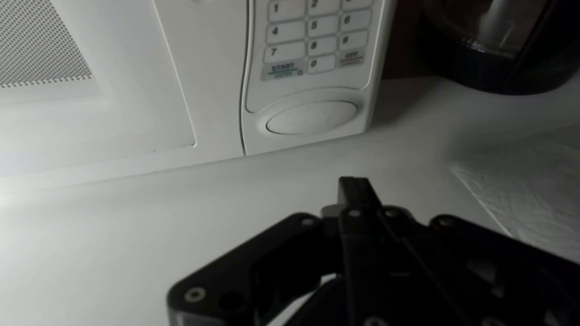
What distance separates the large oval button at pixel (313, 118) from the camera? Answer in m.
0.229 meters
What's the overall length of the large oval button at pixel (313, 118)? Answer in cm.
6.3 centimeters
